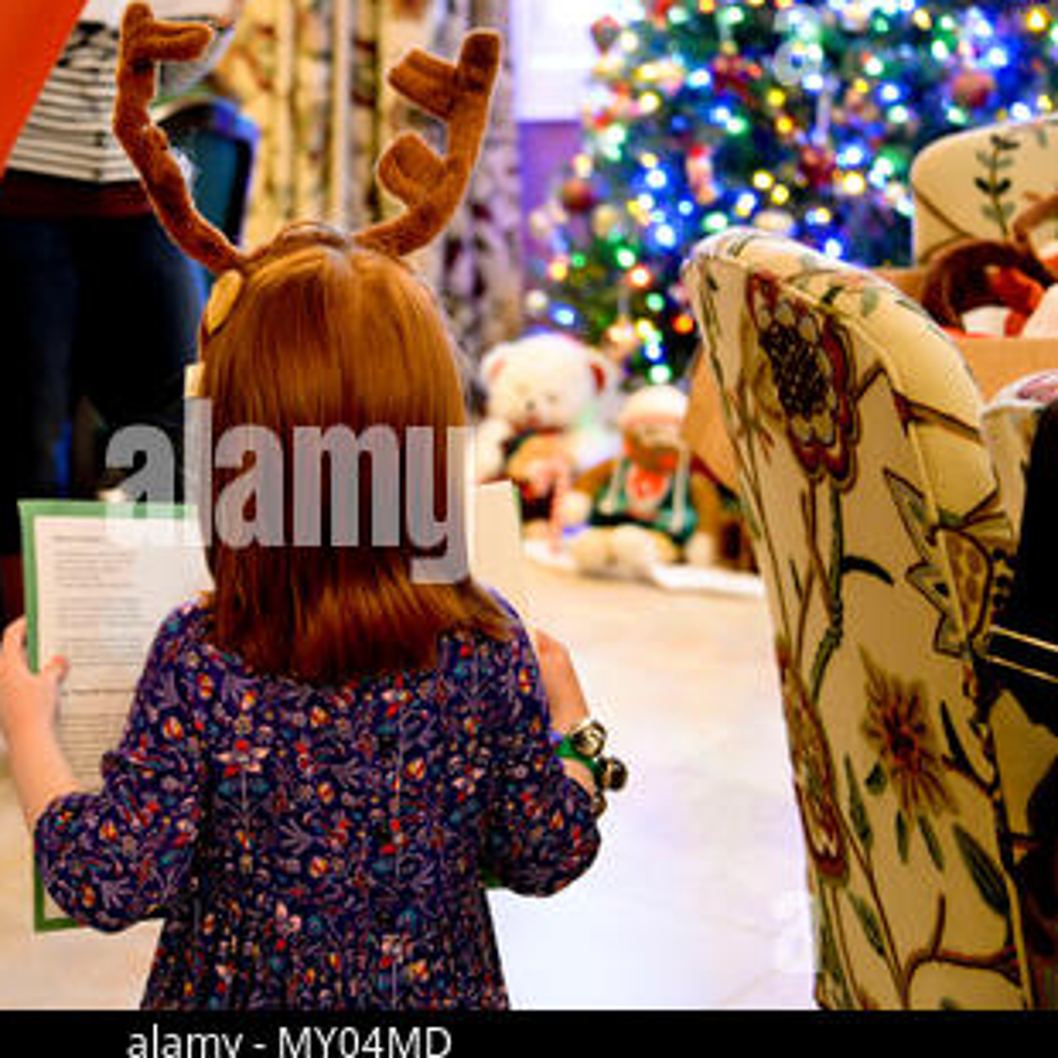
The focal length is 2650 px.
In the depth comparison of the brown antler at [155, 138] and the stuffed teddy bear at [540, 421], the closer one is the brown antler.
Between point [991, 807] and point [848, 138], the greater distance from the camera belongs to point [848, 138].
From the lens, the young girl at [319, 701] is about 166 centimetres away.
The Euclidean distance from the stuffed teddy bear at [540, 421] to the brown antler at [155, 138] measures 296 centimetres.
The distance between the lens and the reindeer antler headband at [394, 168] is 174 centimetres.
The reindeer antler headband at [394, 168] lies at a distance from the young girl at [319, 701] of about 36 centimetres.
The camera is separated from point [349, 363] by 162 centimetres.
